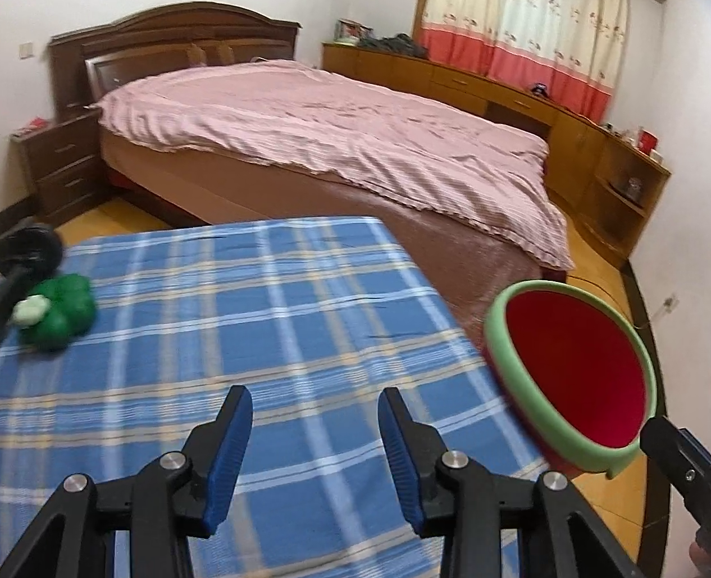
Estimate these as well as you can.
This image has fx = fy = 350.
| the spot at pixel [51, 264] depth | 271 millimeters |
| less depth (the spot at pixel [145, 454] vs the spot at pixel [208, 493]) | the spot at pixel [208, 493] |
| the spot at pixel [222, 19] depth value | 1737 millimeters |
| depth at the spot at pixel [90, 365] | 225 millimeters |
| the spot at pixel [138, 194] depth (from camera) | 1336 millimeters |
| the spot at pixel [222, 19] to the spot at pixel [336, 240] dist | 2422 millimeters |
